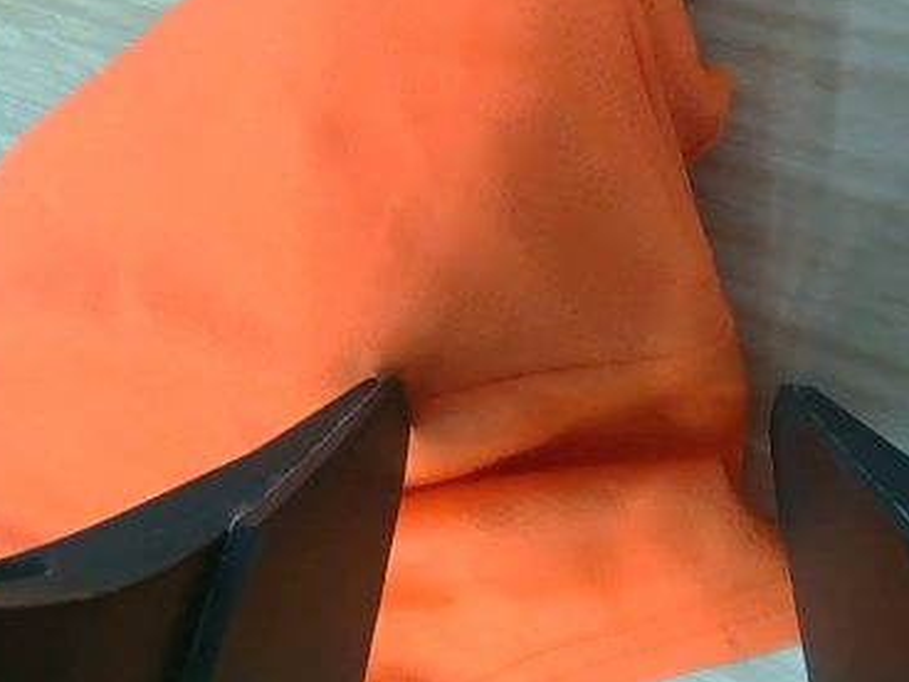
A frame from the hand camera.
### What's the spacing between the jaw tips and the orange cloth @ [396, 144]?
The gap is 1.9in.

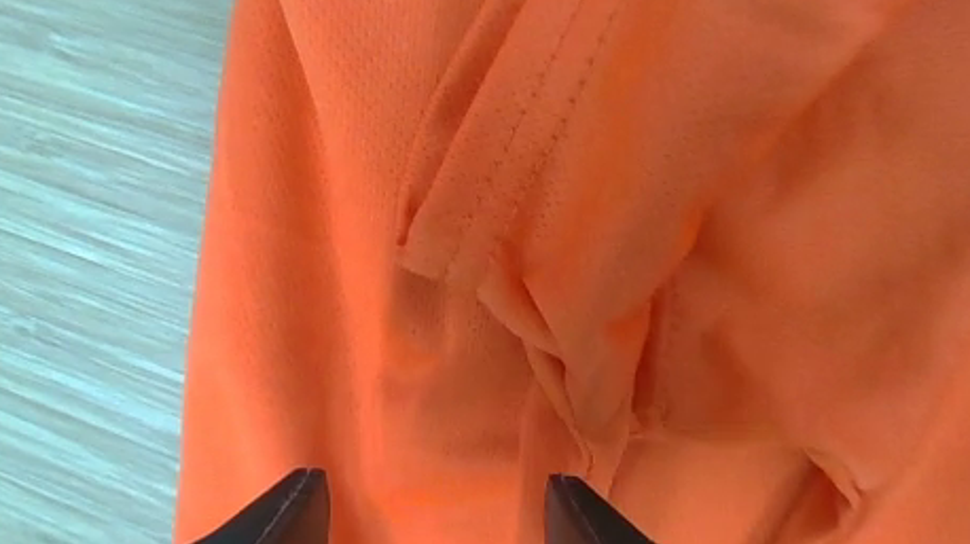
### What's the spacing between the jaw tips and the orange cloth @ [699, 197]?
The gap is 2.7in.

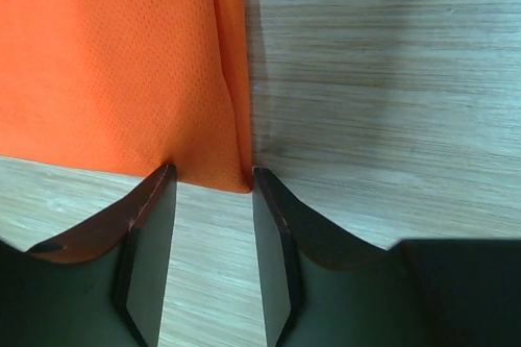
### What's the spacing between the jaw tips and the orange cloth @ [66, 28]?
The gap is 3.0in.

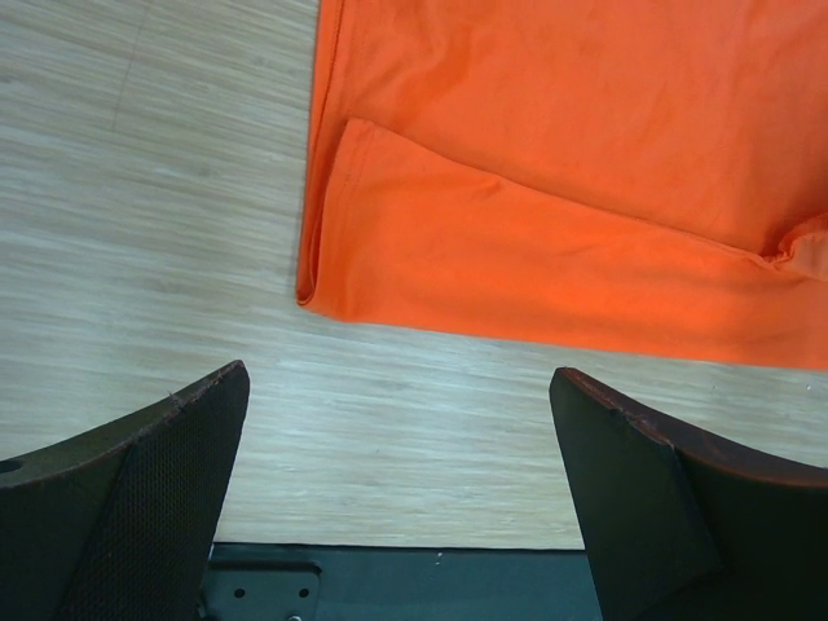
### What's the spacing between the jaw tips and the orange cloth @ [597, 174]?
The gap is 11.0in.

